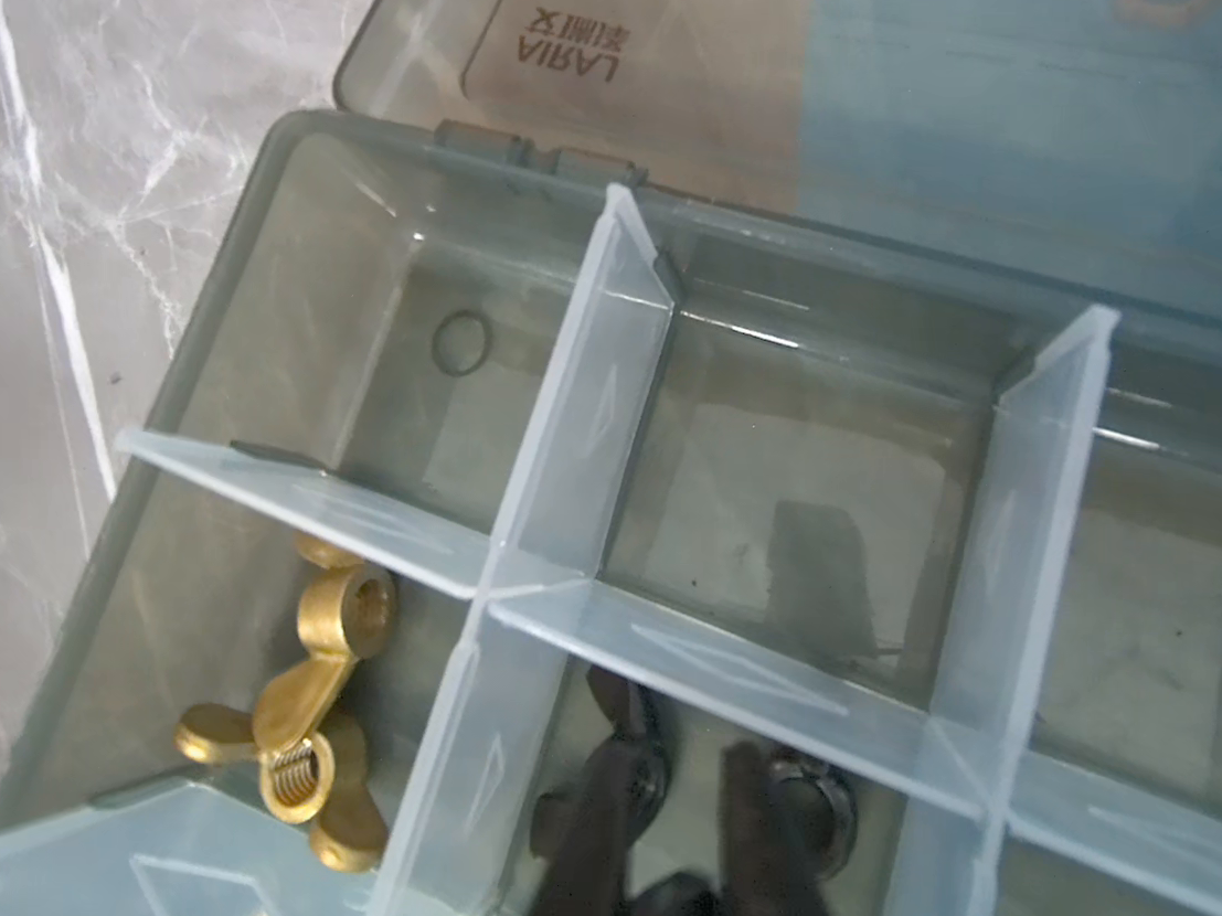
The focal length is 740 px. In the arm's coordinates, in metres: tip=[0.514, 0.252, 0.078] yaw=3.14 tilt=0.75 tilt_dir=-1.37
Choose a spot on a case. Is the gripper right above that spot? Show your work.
Case: pixel (178, 404)
Where the gripper would land: (723, 703)
Offset right in the picture ≈ -0.093 m
Offset up in the picture ≈ 0.053 m
Picture right, in the arm's axes = (cos(yaw), sin(yaw)) = (cos(3.14), sin(3.14)) = (-1.000, 0.002)
Picture up, in the arm's axes = (-sin(yaw), cos(yaw)) = (-0.002, -1.000)
Move = offset right × picture right + offset up × picture up = -0.093 × (-1.000, 0.002) + 0.053 × (-0.002, -1.000) = (0.093, -0.053) m
Target = tip + move = (0.514, 0.252) + (0.093, -0.053) = (0.607, 0.199) m
Length of the move = √(0.093² + (-0.053)²) = 0.107 m
Lined up (within 0.02 m)? 0.107 ≥ 0.02, so no
